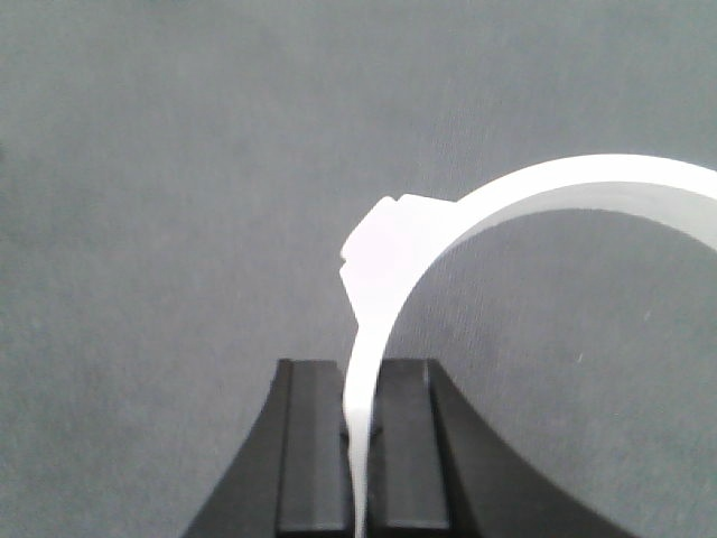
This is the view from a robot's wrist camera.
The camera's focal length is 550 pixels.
Measured from the camera, the point at x=489, y=389 is thirty-four centimetres away.
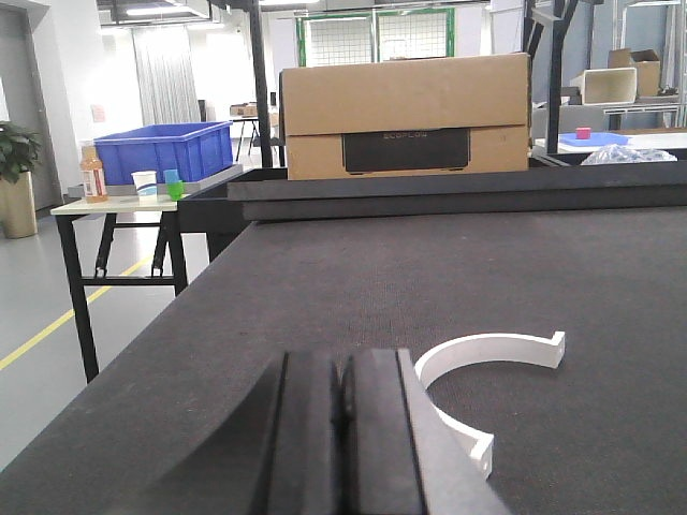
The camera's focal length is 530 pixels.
Measured from the camera, the point at x=158, y=197 is one hundred fifty-three centimetres away.
